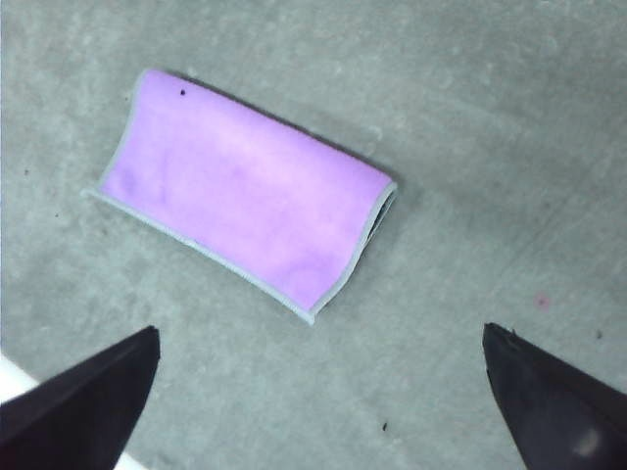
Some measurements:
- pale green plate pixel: can't see any pale green plate
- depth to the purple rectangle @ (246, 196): 13.7in
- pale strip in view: yes
